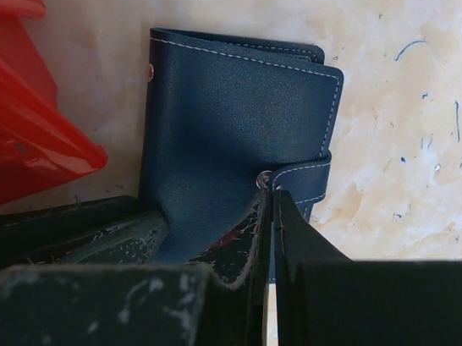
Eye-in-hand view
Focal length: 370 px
How far is the red plastic bin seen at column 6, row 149 from the end of the gripper fingers? Answer: My estimate: 9.0 cm.
